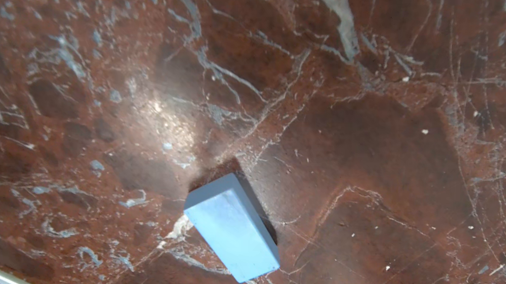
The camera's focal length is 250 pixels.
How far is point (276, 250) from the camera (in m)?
0.15
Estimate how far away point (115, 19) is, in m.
0.10
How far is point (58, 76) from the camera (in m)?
0.10
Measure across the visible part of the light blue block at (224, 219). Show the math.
True span ≈ 6.2 cm
Opposite edges: (205, 185), (257, 276)
Span in pixels = √((257 - 205)² + (276 - 185)²) = 105 px
